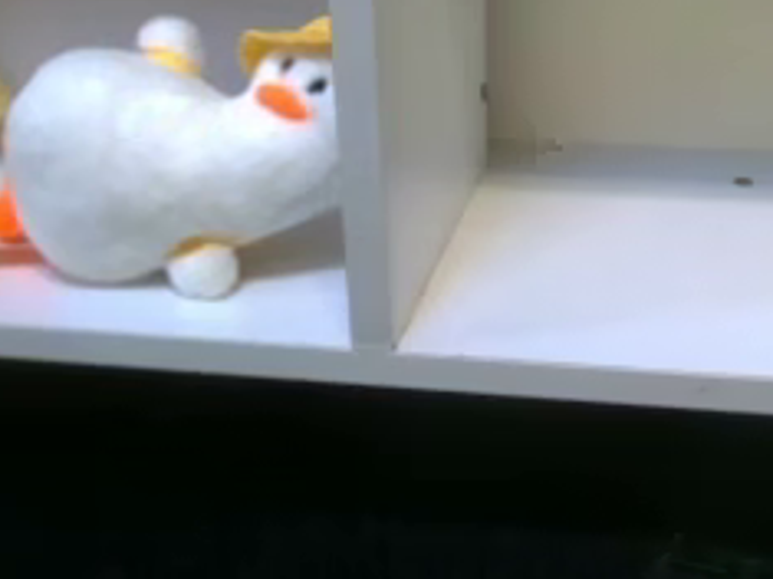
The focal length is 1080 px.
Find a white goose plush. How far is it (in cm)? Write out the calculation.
Pixel: (162, 172)
Endpoints: (99, 52), (103, 282)
Apparent size = sqrt((103 - 99)^2 + (282 - 52)^2) = 230 px
True size ≈ 7.4 cm
Depth = focal length * true size / apparent size = 1080 * 7.4 / 230 = 34.7 cm
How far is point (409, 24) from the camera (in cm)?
32.4
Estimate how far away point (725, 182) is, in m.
0.46
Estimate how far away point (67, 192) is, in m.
0.34
